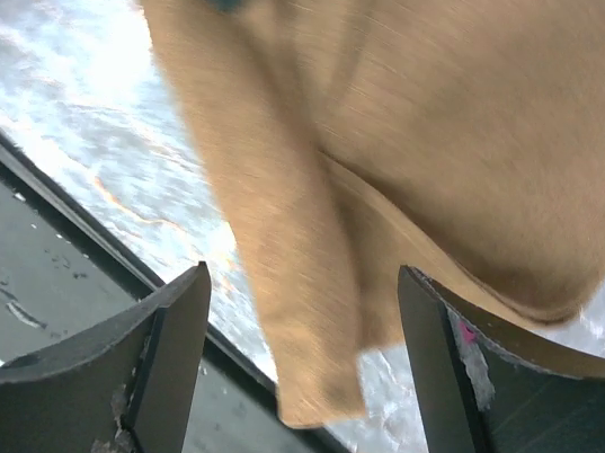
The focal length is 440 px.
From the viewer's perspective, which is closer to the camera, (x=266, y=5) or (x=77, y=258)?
(x=266, y=5)

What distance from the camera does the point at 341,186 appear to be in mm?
226

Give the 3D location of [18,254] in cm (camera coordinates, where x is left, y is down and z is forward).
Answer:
(16.9, 1.6, 26.3)

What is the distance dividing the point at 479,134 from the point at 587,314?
0.13m

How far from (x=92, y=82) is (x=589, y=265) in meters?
0.28

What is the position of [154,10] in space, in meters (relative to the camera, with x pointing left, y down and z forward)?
(0.061, -0.089, 0.179)

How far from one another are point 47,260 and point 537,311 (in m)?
0.28

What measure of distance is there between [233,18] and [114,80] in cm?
7.3

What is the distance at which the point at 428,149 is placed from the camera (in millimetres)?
215

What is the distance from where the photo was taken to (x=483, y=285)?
0.731ft

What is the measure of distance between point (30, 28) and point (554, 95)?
24.8 cm

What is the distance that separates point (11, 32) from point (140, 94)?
0.216 feet

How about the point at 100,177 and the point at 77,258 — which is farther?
the point at 77,258

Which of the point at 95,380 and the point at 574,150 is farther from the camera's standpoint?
the point at 574,150

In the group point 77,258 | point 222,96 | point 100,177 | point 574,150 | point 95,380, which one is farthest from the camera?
point 77,258

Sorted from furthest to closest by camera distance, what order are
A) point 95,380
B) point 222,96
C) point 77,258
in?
1. point 77,258
2. point 222,96
3. point 95,380

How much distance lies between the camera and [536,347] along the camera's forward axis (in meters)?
0.08

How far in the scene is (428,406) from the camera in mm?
114

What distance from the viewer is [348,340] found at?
0.22 metres

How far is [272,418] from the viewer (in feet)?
1.01

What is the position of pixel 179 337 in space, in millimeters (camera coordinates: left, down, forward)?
(32, 29, 115)

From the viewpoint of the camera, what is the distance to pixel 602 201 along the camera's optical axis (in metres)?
0.22

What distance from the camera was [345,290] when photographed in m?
0.22
